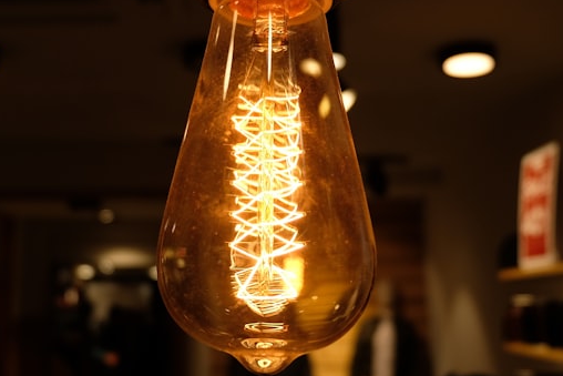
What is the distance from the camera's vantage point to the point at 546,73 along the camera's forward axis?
3.05 metres

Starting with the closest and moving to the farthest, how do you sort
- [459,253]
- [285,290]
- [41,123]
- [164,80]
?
[285,290] → [164,80] → [41,123] → [459,253]

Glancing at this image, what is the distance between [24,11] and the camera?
2237 millimetres

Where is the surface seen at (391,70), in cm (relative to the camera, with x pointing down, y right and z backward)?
(-45, 42, -293)

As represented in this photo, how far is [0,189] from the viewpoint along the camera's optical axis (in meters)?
4.41

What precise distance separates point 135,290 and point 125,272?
23cm

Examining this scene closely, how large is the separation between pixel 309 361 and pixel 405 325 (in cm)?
72

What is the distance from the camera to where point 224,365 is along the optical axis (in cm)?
549

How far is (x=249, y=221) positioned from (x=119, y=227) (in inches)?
314

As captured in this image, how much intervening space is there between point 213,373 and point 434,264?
176 centimetres

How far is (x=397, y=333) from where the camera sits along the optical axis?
514cm

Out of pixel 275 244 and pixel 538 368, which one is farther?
pixel 538 368

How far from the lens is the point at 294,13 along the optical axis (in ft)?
1.57

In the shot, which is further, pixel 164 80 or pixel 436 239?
pixel 436 239

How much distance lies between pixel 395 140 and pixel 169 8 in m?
2.25

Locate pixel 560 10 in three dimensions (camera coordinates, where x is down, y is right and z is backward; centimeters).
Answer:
(-55, 86, -235)

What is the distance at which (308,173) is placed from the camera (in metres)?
0.43

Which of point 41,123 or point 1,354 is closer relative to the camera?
point 41,123

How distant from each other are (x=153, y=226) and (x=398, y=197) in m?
3.67

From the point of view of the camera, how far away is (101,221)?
7.88 meters

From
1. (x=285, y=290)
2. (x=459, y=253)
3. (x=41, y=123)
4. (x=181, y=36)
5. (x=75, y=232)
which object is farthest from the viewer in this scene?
(x=75, y=232)

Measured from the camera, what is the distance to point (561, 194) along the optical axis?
3095mm

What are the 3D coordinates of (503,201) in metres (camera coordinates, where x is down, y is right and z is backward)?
(0.06, 1.10, -3.81)
